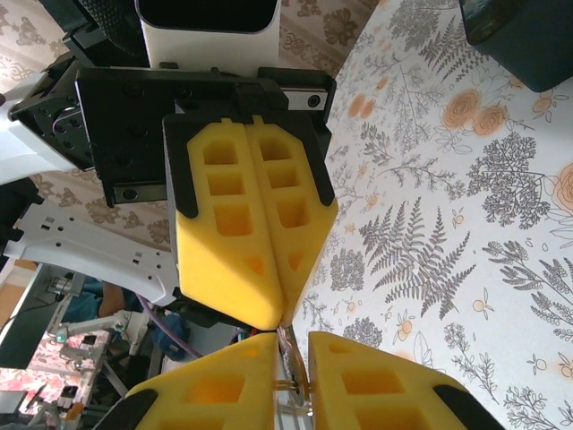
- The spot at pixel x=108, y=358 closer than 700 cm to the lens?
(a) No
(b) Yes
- (b) Yes
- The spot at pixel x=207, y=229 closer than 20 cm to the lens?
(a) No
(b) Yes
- (b) Yes
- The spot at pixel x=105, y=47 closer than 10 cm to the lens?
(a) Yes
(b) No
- (b) No
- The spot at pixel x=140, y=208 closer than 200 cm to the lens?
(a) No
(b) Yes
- (b) Yes
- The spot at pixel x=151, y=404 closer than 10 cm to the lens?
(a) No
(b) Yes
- (b) Yes
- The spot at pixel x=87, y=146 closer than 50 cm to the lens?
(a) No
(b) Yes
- (b) Yes
